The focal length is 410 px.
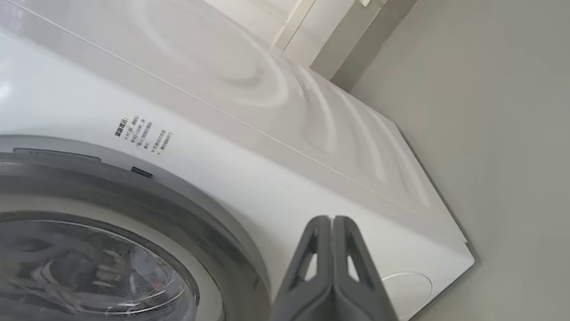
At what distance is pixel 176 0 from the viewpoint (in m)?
0.587

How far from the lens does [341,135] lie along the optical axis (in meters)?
0.569

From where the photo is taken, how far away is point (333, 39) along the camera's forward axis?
119.3 centimetres

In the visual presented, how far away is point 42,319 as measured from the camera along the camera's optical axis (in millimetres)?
572

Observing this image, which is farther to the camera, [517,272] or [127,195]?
[517,272]

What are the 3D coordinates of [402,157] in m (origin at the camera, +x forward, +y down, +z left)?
(0.663, -0.005, -0.199)

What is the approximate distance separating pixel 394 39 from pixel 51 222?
93.3 centimetres

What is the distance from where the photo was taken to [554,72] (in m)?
0.556

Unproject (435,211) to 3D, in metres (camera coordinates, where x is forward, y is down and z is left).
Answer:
(0.556, 0.073, -0.216)

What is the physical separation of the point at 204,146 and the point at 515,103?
489 millimetres

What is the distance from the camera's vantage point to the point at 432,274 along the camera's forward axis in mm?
523

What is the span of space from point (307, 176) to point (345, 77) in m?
0.768

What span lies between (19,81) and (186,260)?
8.82 inches

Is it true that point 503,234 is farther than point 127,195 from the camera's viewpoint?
Yes

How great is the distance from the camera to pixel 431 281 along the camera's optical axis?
53.1 cm

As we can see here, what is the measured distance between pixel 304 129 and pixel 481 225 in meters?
0.298

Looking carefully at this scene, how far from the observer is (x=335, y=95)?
0.707 meters

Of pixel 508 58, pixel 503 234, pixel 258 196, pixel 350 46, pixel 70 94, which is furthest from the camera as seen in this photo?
pixel 350 46

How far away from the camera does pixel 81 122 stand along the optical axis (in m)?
0.373

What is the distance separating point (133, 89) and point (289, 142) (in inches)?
6.70

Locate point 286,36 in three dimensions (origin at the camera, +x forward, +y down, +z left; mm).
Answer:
(1129, -347, -8)

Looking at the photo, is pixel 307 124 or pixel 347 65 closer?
pixel 307 124

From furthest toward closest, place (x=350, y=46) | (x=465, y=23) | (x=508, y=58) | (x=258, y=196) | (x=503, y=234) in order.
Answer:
(x=350, y=46)
(x=465, y=23)
(x=508, y=58)
(x=503, y=234)
(x=258, y=196)
